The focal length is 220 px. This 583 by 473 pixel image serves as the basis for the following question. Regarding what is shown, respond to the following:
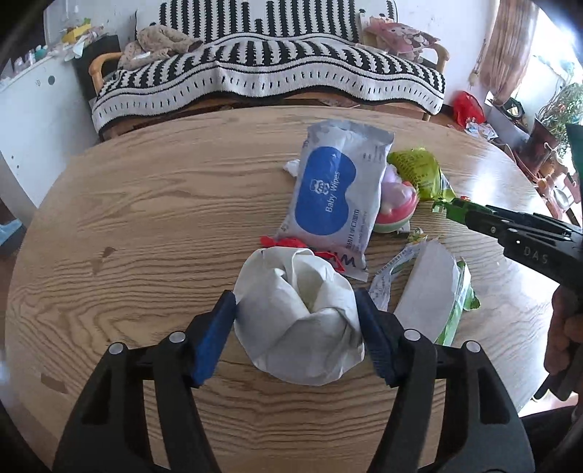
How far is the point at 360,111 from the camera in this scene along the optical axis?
360 millimetres

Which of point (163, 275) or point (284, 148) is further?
point (284, 148)

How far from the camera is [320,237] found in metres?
0.166

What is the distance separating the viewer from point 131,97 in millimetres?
579

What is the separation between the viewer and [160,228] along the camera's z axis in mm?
201

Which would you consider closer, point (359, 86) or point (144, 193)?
point (144, 193)

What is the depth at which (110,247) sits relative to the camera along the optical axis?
0.185m

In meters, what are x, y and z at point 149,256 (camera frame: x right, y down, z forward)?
(-0.137, 0.019, 0.183)

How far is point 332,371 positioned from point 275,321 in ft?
0.117

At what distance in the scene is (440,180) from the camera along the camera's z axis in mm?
208

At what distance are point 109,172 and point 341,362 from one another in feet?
1.264

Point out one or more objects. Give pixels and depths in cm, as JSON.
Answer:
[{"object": "striped-blanket sofa", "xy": [266, 72], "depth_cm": 64.9}, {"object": "baby wipes pack", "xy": [335, 196], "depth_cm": 16.5}, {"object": "wooden table", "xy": [145, 203], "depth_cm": 21.9}, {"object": "crumpled white paper ball", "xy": [298, 320], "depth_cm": 8.6}]

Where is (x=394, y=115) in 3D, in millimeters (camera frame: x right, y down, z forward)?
(206, -244, 370)

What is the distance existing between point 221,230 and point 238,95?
2.371ft

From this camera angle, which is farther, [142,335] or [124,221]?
[124,221]

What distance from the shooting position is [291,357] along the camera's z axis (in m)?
0.089

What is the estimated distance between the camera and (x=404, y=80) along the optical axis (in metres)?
0.695

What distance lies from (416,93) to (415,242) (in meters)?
0.960
